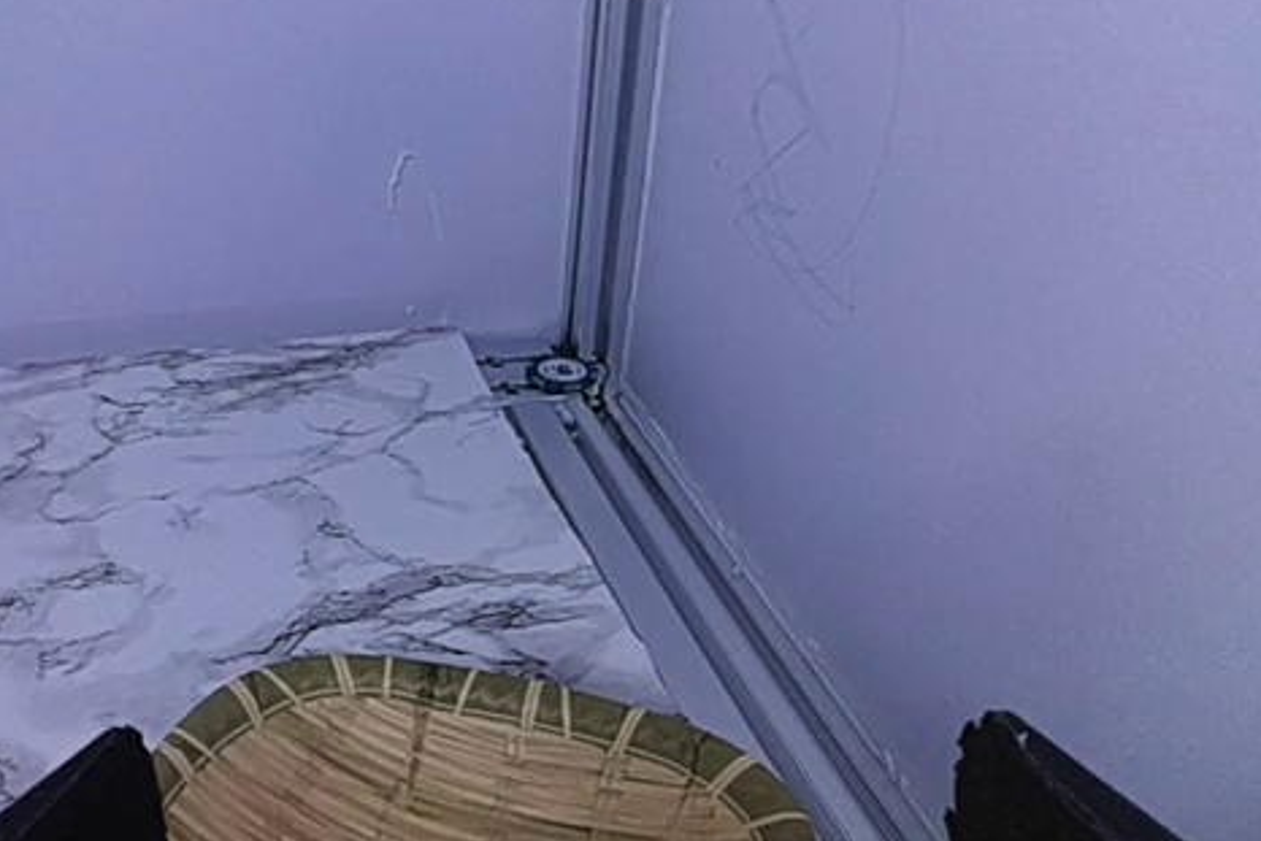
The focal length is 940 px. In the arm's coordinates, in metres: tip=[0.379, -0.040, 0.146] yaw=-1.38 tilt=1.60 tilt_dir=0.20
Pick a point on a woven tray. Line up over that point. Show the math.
Woven tray: pixel (483, 828)
Going straight down, the gripper lands: below the image
Gap right in the image ≈ -0.013 m
Gap up in the image ≈ 0.081 m
Image right, in the arm's axes = (cos(yaw), sin(yaw)) = (cos(-1.38), sin(-1.38)) = (0.190, -0.982)
Image up, in the arm's axes = (-sin(yaw), cos(yaw)) = (0.982, 0.190)
Move = gap right · image right + gap up · image up = -0.013 · (0.190, -0.982) + 0.081 · (0.982, 0.190) = (0.077, 0.028) m
Goal = tip + move = (0.379, -0.040) + (0.077, 0.028) = (0.456, -0.012) m
Length of the move = √(0.077² + 0.028²) = 0.082 m
Lined up before moving (within 0.02 m)? 0.082 ≥ 0.02, so no
